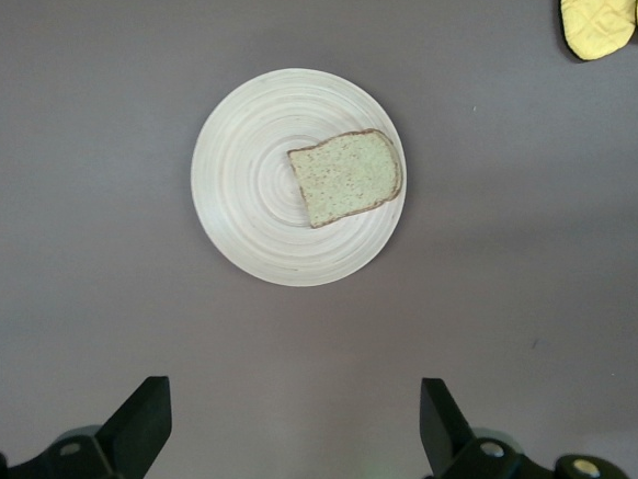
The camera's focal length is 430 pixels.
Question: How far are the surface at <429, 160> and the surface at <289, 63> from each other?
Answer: 24.4 cm

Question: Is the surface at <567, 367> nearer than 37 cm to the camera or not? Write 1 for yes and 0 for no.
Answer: 0

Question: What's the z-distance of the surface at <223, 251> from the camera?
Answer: 62.3 cm

